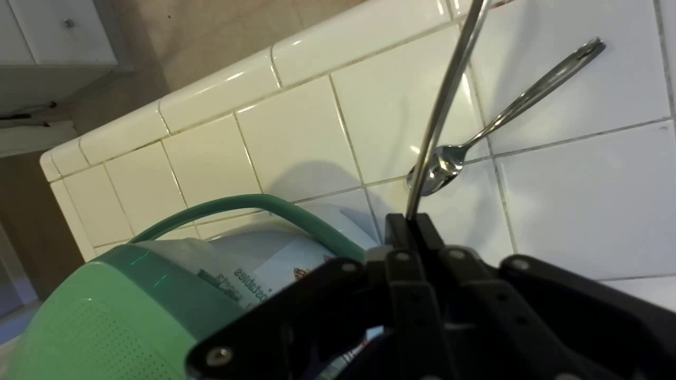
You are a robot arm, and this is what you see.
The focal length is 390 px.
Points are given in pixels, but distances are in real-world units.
distance the spot at (395, 67) to the spot at (296, 198):
160 mm.
distance the spot at (41, 195) to the spot at (613, 114):
2868 mm.
distance the spot at (12, 269) to the spot at (549, 240):
3491 mm.
depth reading for the spot at (296, 198):
392 mm.
